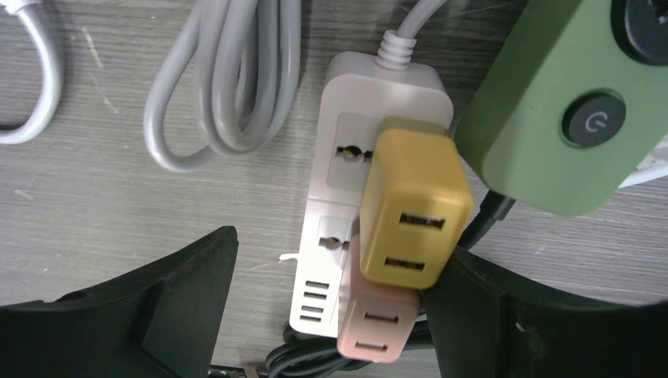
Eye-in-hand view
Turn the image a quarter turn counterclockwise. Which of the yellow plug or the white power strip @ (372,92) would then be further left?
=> the white power strip
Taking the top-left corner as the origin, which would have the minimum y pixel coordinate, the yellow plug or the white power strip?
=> the white power strip
